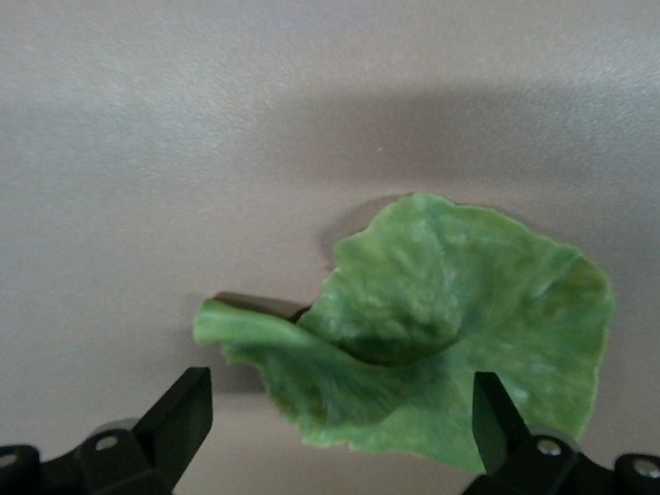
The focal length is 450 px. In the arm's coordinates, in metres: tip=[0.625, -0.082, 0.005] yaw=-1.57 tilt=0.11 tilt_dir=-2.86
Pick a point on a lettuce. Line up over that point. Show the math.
Lettuce: pixel (459, 340)
Where the gripper would land: (343, 392)
Error right in the image ≈ 0.043 m
Error up in the image ≈ 0.017 m
Image right, in the arm's axes = (cos(yaw), sin(yaw)) = (cos(-1.57), sin(-1.57)) = (0.001, -1.000)
Image up, in the arm's axes = (-sin(yaw), cos(yaw)) = (1.000, 0.001)
Move = error right × image right + error up × image up = 0.043 × (0.001, -1.000) + 0.017 × (1.000, 0.001) = (0.017, -0.043) m
New position = tip + move = (0.625, -0.082) + (0.017, -0.043) = (0.642, -0.125) m
Distance to move = √(0.017² + (-0.043)²) = 0.046 m
Lined up before the move (within 0.02 m)? 0.046 ≥ 0.02, so no
